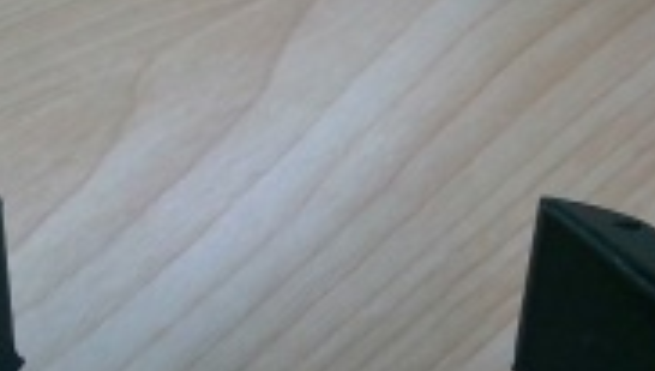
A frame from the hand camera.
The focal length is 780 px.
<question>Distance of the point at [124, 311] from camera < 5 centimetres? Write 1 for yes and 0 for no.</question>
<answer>0</answer>
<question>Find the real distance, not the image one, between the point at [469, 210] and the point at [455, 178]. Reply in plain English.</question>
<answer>distance from the point at [469, 210] to the point at [455, 178] is roughly 0.7 centimetres</answer>
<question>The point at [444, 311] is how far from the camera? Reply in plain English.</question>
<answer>The estimated depth of the point at [444, 311] from the camera is 13.7 centimetres.</answer>
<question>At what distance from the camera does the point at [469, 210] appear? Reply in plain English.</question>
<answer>The point at [469, 210] sits 15.0 centimetres from the camera.</answer>
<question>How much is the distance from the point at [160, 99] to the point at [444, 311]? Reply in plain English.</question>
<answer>The segment joining the point at [160, 99] and the point at [444, 311] has a length of 6.8 centimetres.</answer>
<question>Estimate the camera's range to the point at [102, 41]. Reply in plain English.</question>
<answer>The distance from the camera to the point at [102, 41] is 16.2 centimetres.</answer>
